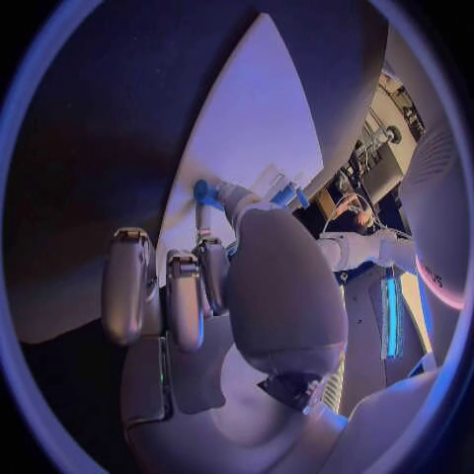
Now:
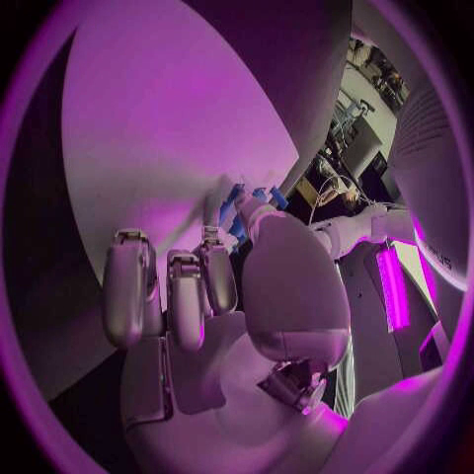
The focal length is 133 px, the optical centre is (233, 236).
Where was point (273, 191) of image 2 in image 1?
[298, 191]
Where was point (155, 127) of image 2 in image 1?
[253, 112]
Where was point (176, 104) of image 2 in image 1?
[267, 104]
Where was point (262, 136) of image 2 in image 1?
[302, 141]
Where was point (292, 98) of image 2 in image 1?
[328, 117]
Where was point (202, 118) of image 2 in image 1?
[276, 117]
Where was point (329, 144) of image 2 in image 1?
[352, 164]
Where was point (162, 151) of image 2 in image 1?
[250, 129]
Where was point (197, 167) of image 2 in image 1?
[261, 149]
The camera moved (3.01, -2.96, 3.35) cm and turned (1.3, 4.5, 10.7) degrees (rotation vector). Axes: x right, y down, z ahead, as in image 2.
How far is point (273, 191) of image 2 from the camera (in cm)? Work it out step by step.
Same point in image 1: (298, 191)
Lens distortion: too large to triangulate
Depth by eye ≈ 25.8 cm
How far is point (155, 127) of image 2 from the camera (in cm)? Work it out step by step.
Same point in image 1: (253, 112)
Lens distortion: too large to triangulate
Depth by eye ≈ 4.6 cm
